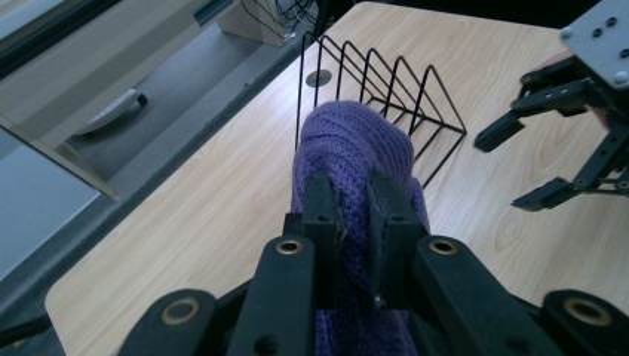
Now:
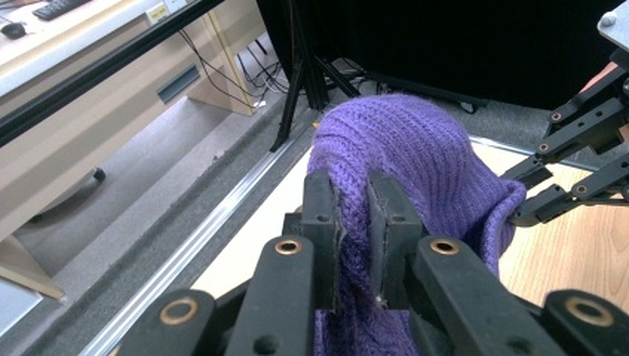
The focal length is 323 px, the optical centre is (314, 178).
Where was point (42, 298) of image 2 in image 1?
[100, 194]
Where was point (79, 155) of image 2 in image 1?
[125, 68]
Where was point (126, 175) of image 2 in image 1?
[166, 100]
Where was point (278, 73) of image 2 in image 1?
[309, 6]
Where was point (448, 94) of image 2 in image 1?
hidden
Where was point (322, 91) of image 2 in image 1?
hidden
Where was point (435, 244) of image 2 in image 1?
on the gripper
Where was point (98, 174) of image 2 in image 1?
[141, 98]
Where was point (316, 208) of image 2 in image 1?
on the gripper
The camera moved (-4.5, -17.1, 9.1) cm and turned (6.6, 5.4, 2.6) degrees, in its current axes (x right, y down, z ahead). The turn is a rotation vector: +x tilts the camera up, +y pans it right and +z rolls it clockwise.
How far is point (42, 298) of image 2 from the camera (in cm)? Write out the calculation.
Match in image 1: (100, 194)
Lens distortion: small
With the camera's turn undone = (100, 194) rotated by (-6.6, -5.4, -2.6) degrees = (51, 246)
Shift in y = 246 - 298 = -52 px
Pixels from centre = 246 - 178 = 68 px
Depth = (focal length * move down - pixels from centre * move ahead) / shift = (323 * (-17.1) - 68 * 9.1) / (-52) = (-5523.3 - 618.8) / (-52) = -6142.1 / (-52) = 118.1 cm
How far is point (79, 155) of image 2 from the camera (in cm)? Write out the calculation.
Match in image 1: (125, 68)
Lens distortion: small
With the camera's turn undone = (125, 68) rotated by (-6.6, -5.4, -2.6) degrees = (84, 112)
Shift in y = 112 - 155 = -43 px
Pixels from centre = 112 - 178 = -66 px
Depth = (focal length * move down - pixels from centre * move ahead) / shift = (323 * (-17.1) - (-66) * 9.1) / (-43) = (-5523.3 - (-600.6)) / (-43) = -4922.7 / (-43) = 114.5 cm
